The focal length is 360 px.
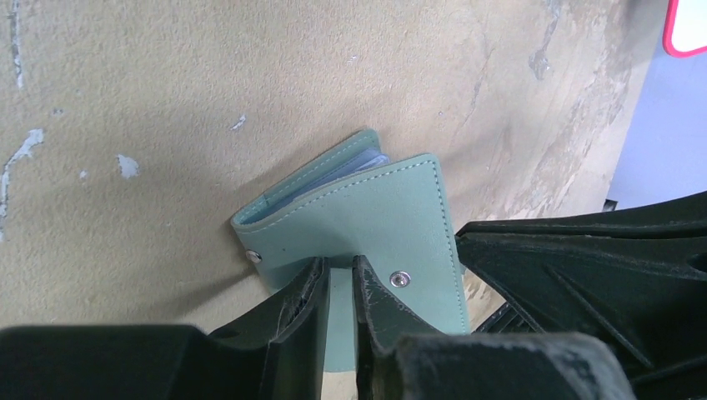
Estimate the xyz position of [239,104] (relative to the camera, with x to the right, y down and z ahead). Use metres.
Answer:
(-0.041, -0.034, 0.121)

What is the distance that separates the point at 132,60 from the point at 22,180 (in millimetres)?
41

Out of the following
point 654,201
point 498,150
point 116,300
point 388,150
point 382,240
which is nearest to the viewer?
point 116,300

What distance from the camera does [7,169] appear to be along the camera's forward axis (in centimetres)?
8.7

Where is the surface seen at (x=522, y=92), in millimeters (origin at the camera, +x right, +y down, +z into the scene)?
(118, -80, 258)

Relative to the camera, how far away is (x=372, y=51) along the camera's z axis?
0.500 ft

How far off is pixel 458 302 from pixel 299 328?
0.349ft

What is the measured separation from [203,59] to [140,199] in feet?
0.155

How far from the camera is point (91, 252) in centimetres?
10.5

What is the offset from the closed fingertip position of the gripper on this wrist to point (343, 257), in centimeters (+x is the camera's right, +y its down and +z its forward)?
(0.2, -0.3, 0.1)

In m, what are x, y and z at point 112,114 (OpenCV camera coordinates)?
(-0.068, -0.025, 0.098)

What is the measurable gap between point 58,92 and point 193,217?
0.051m

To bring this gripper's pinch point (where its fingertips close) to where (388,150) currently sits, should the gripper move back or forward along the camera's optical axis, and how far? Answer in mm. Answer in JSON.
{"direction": "forward", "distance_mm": 32}

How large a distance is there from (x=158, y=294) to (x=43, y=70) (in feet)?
0.244

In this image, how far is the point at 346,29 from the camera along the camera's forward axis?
5.53 inches

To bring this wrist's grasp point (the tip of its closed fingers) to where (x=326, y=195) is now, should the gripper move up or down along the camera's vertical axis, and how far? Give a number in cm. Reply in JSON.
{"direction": "up", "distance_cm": 2.8}

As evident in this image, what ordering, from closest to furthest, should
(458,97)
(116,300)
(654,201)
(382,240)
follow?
(116,300)
(382,240)
(458,97)
(654,201)

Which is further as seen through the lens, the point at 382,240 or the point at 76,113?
the point at 382,240

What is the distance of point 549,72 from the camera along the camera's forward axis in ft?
0.912

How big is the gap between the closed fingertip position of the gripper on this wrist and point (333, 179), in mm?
36

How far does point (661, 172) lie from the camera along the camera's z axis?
0.534m

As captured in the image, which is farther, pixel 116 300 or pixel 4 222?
pixel 116 300

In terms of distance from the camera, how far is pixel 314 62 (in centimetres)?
13.6

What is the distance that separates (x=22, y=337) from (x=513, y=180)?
312 millimetres

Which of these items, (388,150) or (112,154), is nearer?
(112,154)

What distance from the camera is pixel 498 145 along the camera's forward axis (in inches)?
10.19

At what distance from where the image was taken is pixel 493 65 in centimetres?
22.0
